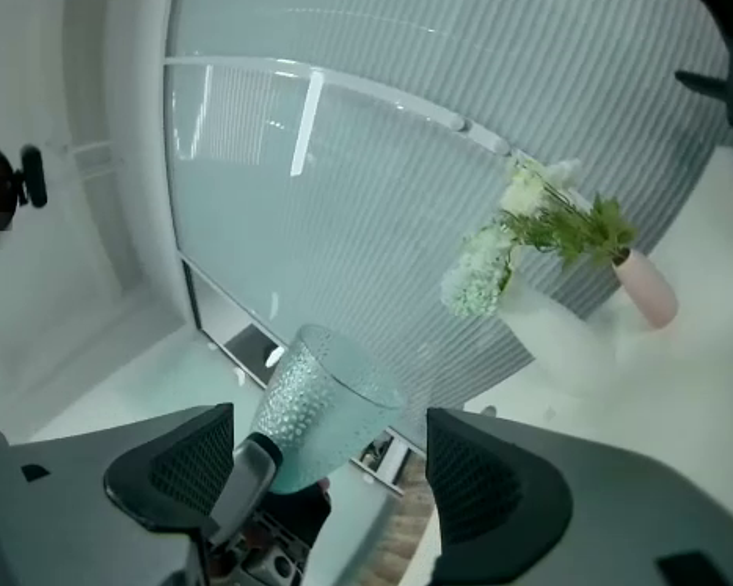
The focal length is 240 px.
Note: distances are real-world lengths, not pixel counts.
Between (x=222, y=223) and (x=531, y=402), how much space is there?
4.074ft

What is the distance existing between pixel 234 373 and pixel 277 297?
1.303m

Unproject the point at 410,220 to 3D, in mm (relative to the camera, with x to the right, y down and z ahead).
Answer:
(114, -182, 590)

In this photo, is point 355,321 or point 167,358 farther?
point 167,358

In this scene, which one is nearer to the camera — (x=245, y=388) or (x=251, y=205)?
(x=251, y=205)

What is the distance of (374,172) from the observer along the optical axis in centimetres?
56.1

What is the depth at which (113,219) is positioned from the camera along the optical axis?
1.471 m

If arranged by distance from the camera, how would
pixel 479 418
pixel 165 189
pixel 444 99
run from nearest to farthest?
pixel 479 418, pixel 444 99, pixel 165 189

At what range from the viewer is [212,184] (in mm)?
829

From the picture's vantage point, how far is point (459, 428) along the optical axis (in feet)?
0.227

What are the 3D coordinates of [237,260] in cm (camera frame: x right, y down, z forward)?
(-61.1, -16.0, 101.3)

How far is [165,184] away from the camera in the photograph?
3.158 ft

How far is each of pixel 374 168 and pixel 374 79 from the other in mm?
214

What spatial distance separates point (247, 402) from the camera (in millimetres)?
1711

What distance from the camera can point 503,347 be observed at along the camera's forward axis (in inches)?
25.14

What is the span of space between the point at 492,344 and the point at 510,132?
0.531 metres

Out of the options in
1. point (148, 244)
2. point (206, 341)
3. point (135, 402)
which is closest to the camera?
point (135, 402)

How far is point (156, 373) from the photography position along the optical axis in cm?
149.4

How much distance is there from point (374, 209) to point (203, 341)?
82.85 inches

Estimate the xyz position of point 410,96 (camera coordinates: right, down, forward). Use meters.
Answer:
(0.108, -0.413, 0.419)

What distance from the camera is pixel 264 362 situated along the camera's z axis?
1989 millimetres

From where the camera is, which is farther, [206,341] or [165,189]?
[206,341]

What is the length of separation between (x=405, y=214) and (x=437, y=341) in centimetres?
40.1
